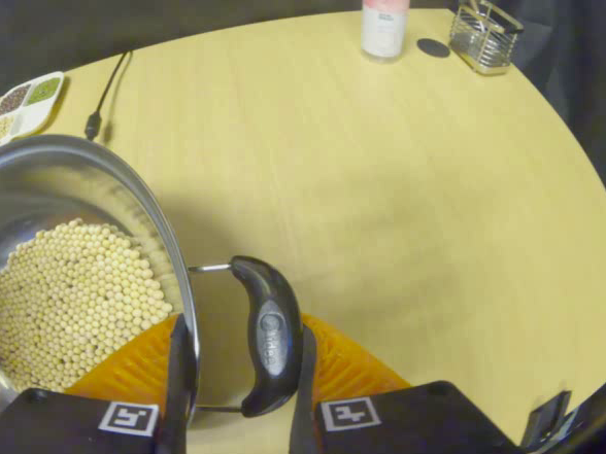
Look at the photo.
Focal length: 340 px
> What's the z-distance of the point at (x=209, y=16) from the camera? In meters, please.
~0.303 meters
> Which object, the point at (x=445, y=65) or the point at (x=396, y=287), has more distance to the camera?
The point at (x=445, y=65)
> Give me the direct distance from the point at (x=425, y=136) to the point at (x=394, y=83). In meters, please.
~0.073 meters
> What distance separates the point at (x=299, y=19) from the camera? In meters, please.
~0.328 meters
> How far off is the point at (x=425, y=136) from whoever took this picture? In meters, please.
~0.258 meters
